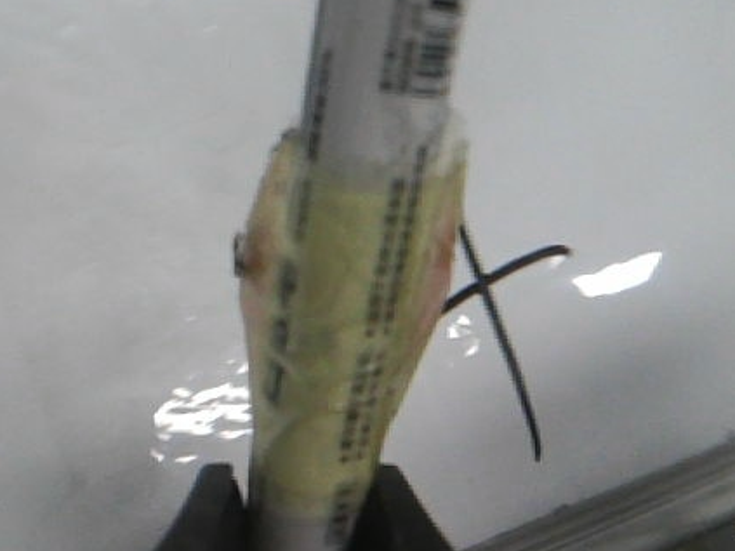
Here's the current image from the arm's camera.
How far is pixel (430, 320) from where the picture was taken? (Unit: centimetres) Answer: Approximately 10.3 centimetres
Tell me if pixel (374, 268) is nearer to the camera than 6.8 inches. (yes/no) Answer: Yes
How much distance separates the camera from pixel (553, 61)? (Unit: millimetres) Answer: Approximately 233 millimetres
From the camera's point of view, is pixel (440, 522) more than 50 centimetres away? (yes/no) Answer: No
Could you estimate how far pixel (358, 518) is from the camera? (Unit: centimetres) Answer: Approximately 10.0 centimetres
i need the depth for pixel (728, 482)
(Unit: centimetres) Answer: Approximately 24.8 centimetres
